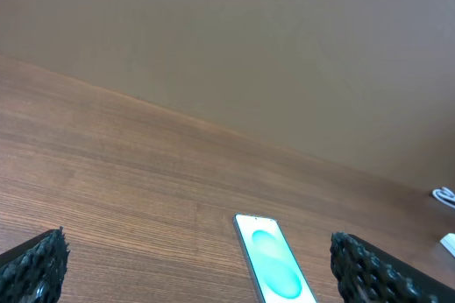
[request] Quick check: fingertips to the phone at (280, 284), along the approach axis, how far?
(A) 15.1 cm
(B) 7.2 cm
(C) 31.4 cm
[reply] A
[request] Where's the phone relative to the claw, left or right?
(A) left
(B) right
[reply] B
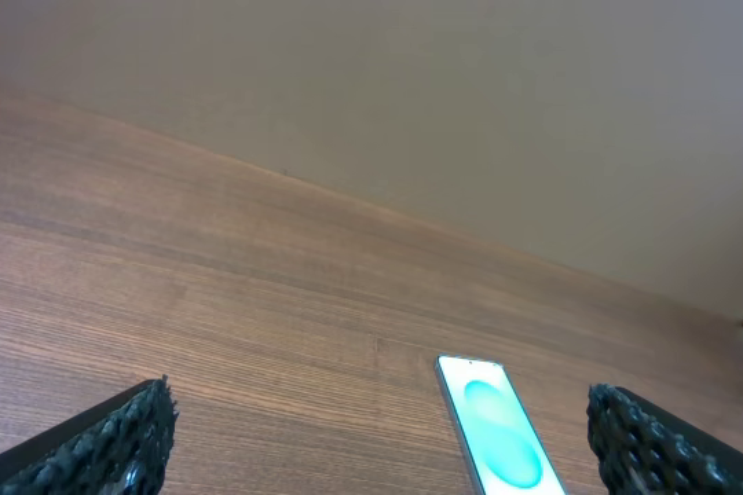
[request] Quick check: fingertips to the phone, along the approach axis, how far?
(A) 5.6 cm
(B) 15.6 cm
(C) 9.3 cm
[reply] B
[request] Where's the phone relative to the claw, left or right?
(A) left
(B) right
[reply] B
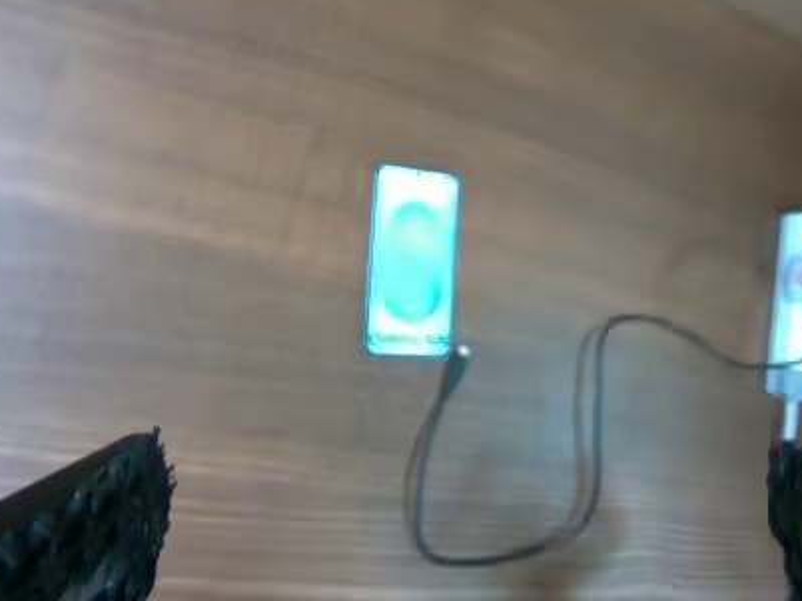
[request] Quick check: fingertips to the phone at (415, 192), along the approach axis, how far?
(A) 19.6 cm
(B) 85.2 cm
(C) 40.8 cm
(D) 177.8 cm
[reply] C
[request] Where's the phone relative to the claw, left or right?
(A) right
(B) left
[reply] B
